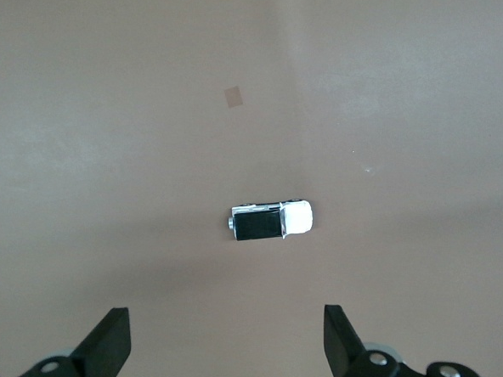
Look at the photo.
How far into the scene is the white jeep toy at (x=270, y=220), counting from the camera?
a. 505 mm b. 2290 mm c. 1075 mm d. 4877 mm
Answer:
a
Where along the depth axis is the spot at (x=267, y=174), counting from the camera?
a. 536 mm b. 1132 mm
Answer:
a
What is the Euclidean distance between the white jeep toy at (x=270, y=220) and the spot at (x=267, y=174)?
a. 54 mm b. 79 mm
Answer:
b
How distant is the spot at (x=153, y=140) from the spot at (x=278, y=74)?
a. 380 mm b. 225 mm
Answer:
b
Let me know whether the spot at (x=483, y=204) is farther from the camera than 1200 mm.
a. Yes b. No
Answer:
b
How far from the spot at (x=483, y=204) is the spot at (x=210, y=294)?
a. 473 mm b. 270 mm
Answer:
a
